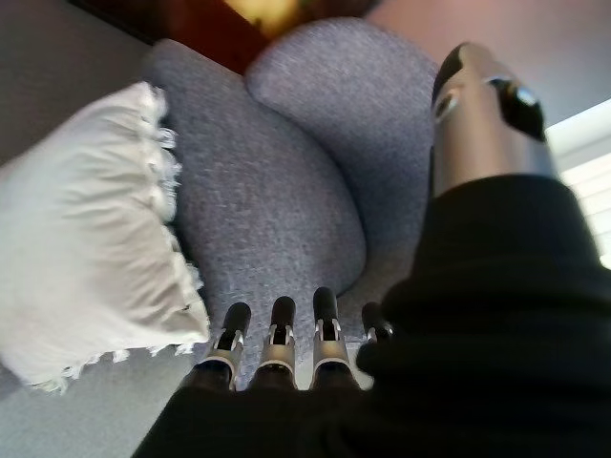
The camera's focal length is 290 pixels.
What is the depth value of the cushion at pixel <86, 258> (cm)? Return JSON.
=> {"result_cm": 37.2}
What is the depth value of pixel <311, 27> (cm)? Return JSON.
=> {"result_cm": 62.5}
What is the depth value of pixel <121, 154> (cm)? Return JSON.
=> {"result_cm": 41.8}
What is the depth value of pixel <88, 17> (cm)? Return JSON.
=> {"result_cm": 90.3}
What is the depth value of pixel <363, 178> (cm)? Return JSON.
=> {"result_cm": 93.9}
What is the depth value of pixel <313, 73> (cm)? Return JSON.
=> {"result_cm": 68.5}
